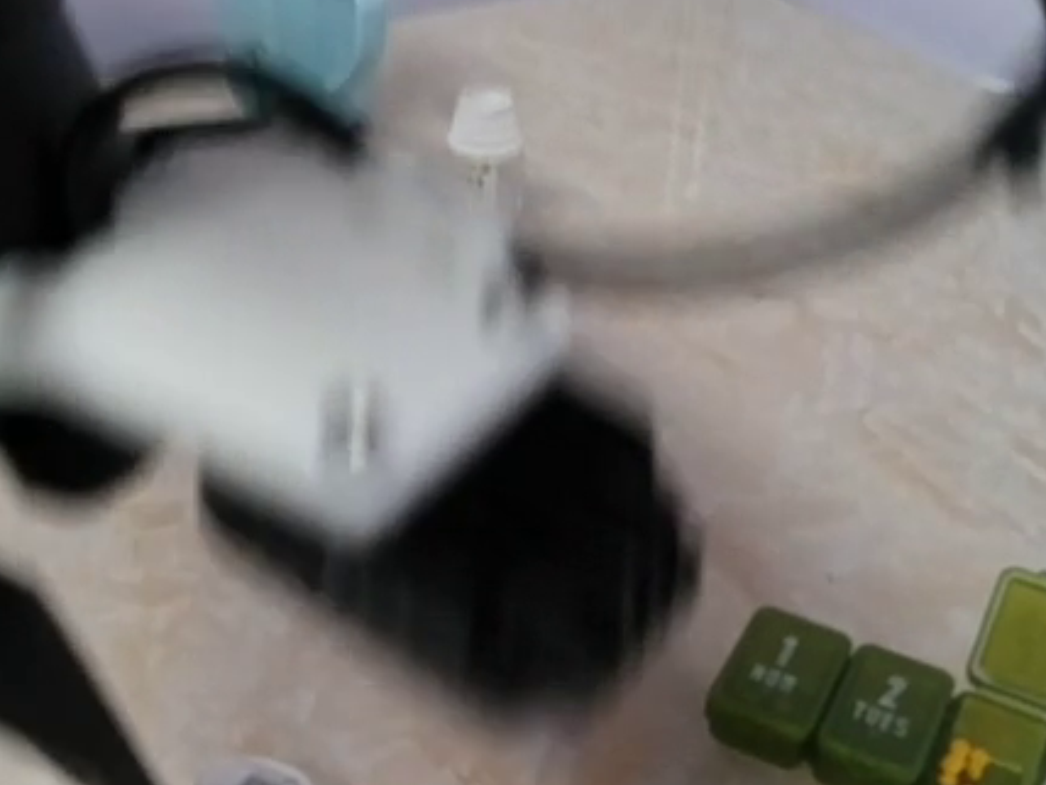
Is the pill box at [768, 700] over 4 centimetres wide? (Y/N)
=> N.
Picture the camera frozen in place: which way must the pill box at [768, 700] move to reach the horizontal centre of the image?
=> left
